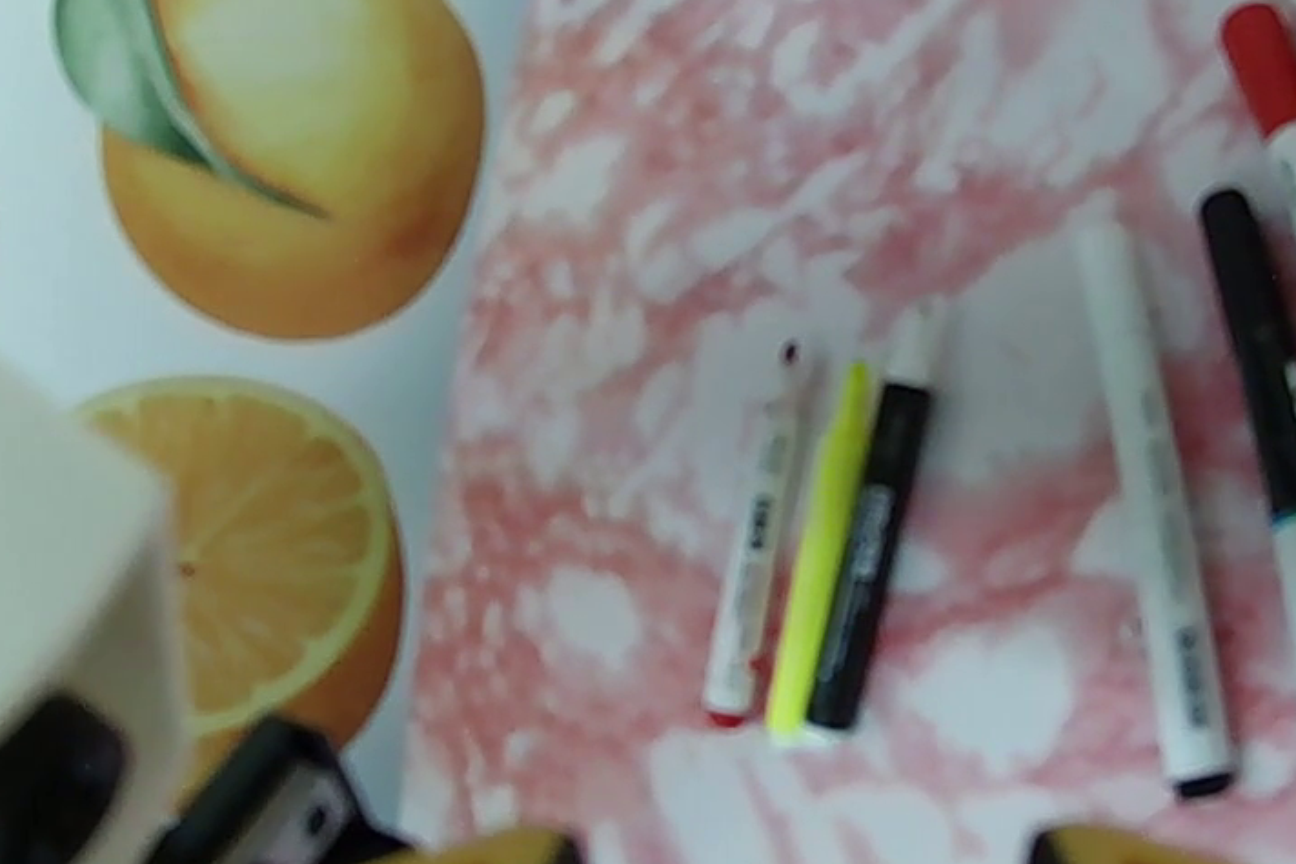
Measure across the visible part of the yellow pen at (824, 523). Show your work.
Actual span ≈ 12.0 cm
Opposite edges: (775, 739), (862, 361)
Span in pixels = √((862 − 775)² + (739 − 361)²) = 388 px
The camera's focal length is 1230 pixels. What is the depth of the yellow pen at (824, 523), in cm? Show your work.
Depth = focal length × actual span ÷ span in pixels = 1230 × 12.0 ÷ 388 = 38.0 cm
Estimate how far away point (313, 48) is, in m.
0.729
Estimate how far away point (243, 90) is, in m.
0.699
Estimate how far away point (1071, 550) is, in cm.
30.1
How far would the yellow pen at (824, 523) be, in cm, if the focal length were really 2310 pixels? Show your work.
Depth = focal length × actual span ÷ span in pixels = 2310 × 12.0 ÷ 388 = 71.4 cm
